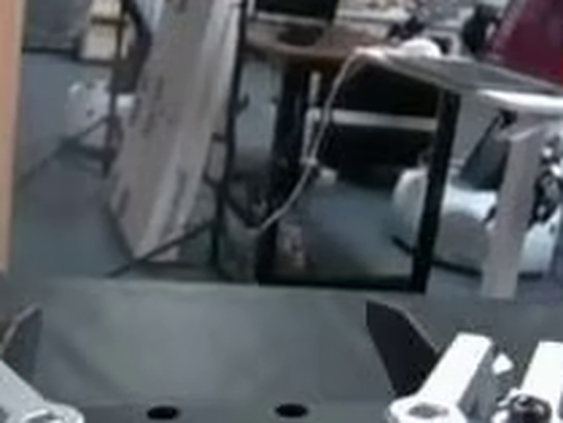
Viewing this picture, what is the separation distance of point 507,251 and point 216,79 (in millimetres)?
980

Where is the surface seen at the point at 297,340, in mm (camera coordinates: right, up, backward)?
(8, -81, -586)

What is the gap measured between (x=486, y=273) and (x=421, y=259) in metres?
0.671

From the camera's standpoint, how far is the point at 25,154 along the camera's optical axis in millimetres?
3540

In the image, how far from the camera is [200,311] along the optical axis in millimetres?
599

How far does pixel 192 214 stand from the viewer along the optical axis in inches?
107.46

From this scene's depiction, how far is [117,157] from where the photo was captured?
3538 millimetres

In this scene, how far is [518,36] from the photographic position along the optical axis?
2035mm

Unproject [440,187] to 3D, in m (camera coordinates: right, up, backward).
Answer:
(0.443, 0.076, -2.592)

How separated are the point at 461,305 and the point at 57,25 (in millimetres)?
5073

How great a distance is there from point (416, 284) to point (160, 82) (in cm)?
102.9

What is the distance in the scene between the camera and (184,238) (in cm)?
266.0

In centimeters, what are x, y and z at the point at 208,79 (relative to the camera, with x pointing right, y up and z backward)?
(-21.1, 38.0, -251.5)

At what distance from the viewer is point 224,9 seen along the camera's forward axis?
2450 mm

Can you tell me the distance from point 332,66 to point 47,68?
3338 millimetres

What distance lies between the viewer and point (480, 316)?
0.669m

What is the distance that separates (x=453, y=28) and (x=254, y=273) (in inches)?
45.46

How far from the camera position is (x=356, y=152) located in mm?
4133
